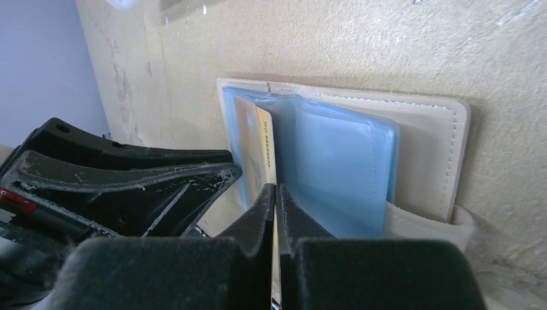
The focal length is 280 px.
**Question:** How far away does the surface at (418, 226) sit from the point where this was shot in centimetres? Return JSON.
**Answer:** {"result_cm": 10.6}

**Question:** Work out how far the surface at (288, 83) is from the camera's viewpoint. In centimetres, please. Return JSON.
**Answer:** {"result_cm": 15.6}

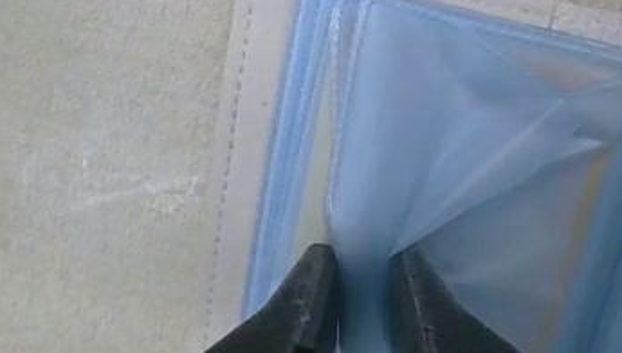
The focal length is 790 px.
**Question:** How far away does the surface at (534, 325) sit from the point where this was shot in centimetres? Return JSON.
**Answer:** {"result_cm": 15.8}

**Question:** Work out how far the surface at (118, 96) is from the camera's viewpoint. In centimetres, please. Return JSON.
**Answer:** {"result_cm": 16.2}

